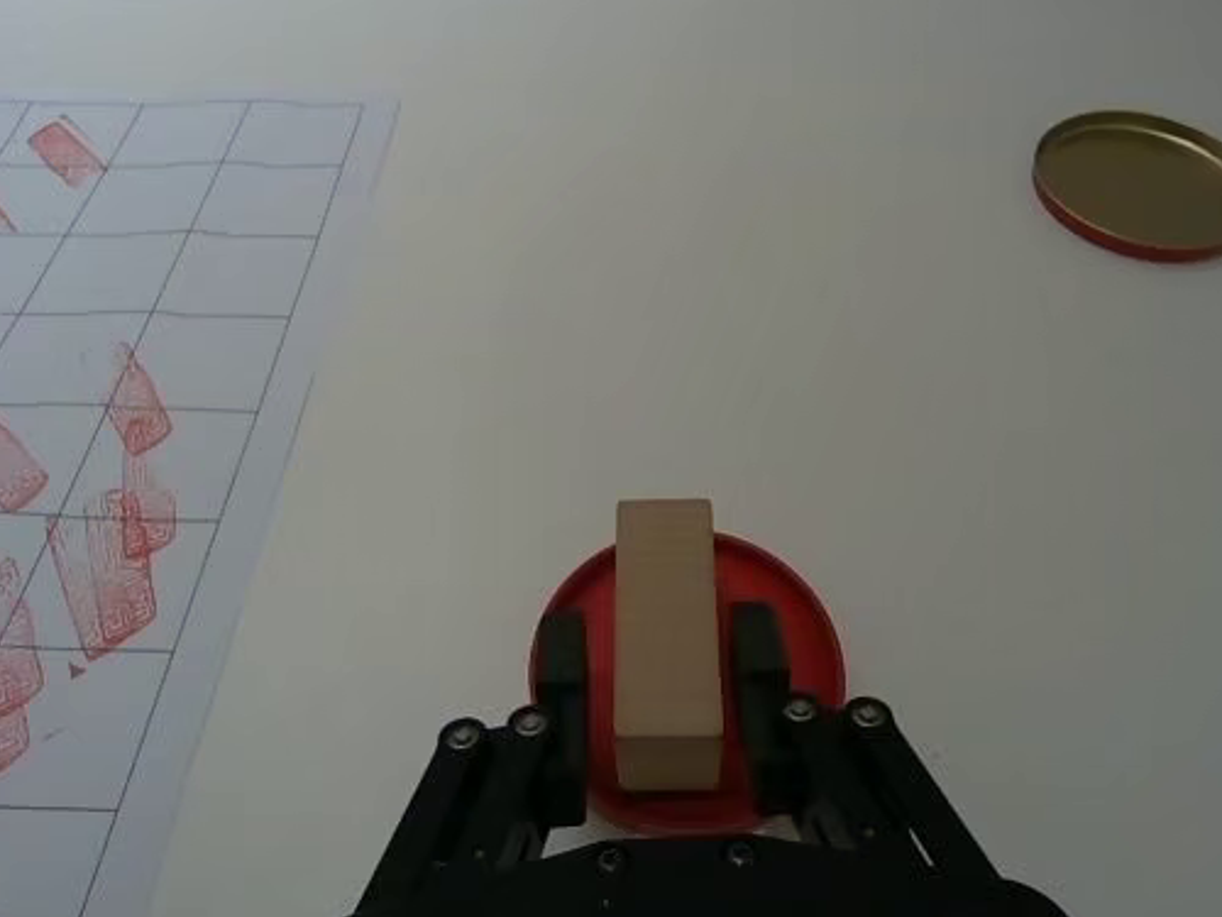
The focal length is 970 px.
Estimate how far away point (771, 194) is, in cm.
30.2
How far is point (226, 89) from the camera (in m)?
0.333
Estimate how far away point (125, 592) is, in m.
0.221
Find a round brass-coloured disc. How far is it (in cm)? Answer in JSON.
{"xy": [1147, 182], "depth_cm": 30.0}
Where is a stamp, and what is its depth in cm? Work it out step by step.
Pixel: (665, 639)
Endpoints: (668, 500), (668, 791)
Span in pixels = 791 − 500 = 291 px
Physical span ≈ 5.0 cm
Depth = focal length × physical span ÷ span in pixels = 970 × 5.0 ÷ 291 = 16.7 cm
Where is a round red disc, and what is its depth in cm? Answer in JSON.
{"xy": [807, 624], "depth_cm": 19.7}
